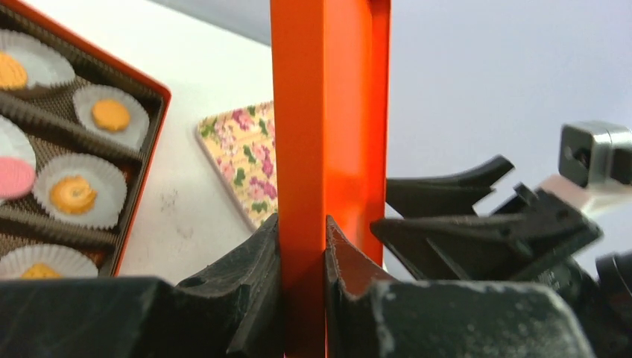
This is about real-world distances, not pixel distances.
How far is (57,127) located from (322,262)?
366 mm

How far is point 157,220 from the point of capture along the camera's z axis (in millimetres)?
411

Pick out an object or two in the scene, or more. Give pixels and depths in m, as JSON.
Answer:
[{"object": "box", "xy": [145, 93], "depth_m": 0.424}]

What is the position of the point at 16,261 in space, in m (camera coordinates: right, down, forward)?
(-0.268, 0.070, 0.286)

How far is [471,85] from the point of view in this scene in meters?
0.713

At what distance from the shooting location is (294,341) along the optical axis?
0.103 metres

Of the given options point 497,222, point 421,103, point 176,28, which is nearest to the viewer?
point 497,222

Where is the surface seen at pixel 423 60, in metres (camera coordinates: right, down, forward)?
(0.262, -0.295, 0.769)

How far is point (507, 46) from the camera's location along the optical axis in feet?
2.193

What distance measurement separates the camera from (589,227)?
18.0 cm

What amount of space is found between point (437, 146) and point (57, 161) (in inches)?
27.90

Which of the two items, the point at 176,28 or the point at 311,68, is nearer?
the point at 311,68

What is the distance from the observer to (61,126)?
1.071 feet

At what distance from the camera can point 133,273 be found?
0.366 meters

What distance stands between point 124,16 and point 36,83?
0.666 ft

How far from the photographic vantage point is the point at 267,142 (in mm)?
632

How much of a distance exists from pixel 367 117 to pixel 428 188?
0.093 metres

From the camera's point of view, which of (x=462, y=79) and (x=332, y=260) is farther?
(x=462, y=79)
